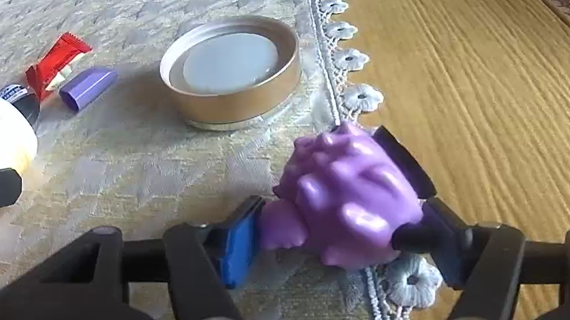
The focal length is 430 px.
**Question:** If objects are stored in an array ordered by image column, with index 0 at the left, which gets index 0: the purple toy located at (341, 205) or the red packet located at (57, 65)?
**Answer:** the red packet

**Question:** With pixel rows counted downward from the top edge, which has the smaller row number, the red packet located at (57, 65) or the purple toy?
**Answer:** the red packet

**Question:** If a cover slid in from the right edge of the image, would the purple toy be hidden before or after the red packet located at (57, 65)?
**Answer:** before

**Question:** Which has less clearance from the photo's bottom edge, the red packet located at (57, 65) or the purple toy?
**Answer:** the purple toy

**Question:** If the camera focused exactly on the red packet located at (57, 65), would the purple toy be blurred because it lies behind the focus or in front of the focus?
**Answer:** in front of the focus

